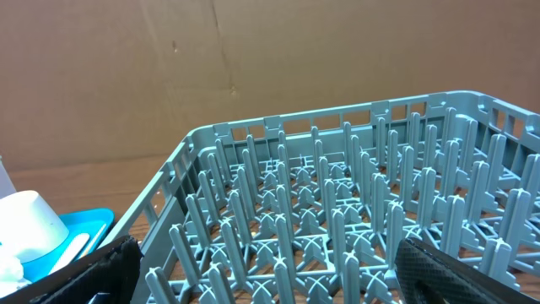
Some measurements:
> How far must the arm move sideways so the gripper is aligned with the cup at [35, 231]?
a) right by 13.0 in b) left by 13.0 in
b
